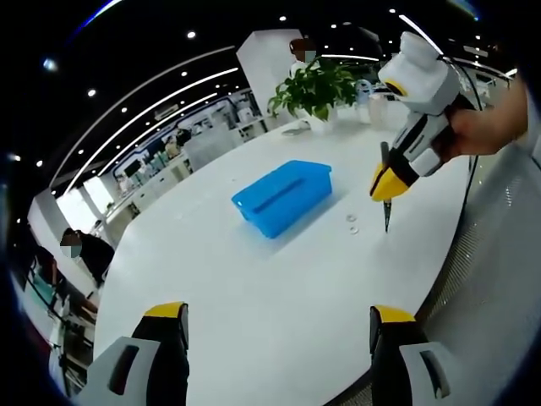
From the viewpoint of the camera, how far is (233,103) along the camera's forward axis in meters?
4.084

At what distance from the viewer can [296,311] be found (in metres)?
0.187

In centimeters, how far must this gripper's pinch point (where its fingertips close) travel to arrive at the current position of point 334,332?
8.8

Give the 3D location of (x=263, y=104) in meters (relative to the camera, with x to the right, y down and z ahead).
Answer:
(-0.340, -2.281, 3.026)

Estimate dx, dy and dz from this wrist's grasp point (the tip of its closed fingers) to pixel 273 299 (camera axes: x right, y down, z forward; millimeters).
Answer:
(-12, 43, 95)

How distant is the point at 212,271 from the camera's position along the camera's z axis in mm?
287

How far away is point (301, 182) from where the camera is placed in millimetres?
404

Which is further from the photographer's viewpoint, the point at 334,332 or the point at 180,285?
the point at 180,285

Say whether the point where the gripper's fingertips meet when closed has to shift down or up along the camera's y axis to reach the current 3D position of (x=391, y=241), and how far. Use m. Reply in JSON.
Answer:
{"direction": "up", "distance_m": 0.028}

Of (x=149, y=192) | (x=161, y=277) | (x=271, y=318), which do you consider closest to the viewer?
(x=271, y=318)

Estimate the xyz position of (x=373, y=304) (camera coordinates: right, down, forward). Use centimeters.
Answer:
(10.1, 9.3, 15.9)

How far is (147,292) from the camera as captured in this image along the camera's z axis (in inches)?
11.63

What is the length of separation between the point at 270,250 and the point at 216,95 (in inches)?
207.12

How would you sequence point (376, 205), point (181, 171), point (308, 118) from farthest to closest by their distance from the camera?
1. point (181, 171)
2. point (308, 118)
3. point (376, 205)

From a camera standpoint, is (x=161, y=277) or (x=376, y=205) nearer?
(x=376, y=205)

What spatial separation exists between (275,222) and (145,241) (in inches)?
20.94

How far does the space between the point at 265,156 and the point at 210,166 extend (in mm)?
438

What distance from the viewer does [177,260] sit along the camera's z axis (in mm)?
348

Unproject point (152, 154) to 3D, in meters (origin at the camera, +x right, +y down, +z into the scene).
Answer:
(-3.683, -1.856, 3.927)

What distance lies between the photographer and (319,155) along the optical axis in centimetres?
50.8

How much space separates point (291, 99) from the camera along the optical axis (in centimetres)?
61.1

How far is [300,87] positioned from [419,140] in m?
0.619

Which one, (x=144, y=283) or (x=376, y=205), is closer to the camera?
(x=376, y=205)

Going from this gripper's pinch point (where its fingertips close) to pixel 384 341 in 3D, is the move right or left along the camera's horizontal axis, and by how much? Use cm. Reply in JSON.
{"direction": "right", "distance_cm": 4.5}

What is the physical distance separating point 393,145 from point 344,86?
21.99 inches

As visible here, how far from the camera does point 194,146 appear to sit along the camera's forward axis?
1.458 m

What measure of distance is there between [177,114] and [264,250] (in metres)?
5.408
